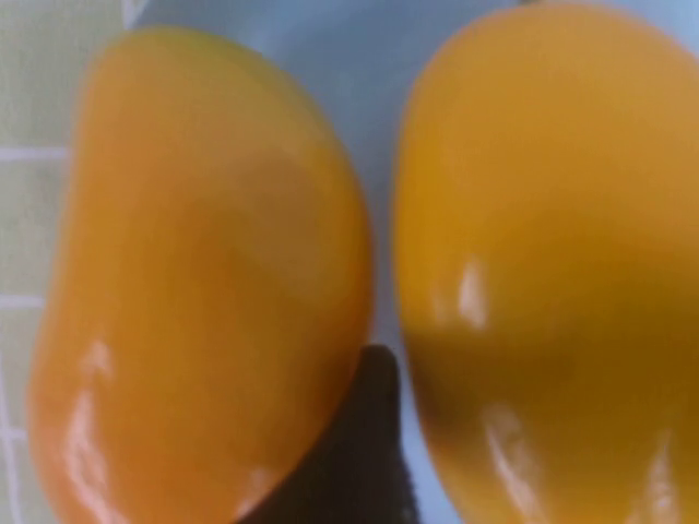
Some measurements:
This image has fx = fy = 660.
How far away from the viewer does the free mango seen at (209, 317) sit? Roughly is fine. Approximately 12 centimeters
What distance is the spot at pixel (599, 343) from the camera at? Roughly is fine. Approximately 10 centimeters
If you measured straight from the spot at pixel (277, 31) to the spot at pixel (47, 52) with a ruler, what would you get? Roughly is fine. Approximately 6 centimeters
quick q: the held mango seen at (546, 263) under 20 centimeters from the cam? Yes
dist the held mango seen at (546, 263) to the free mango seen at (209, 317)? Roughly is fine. Approximately 6 centimeters
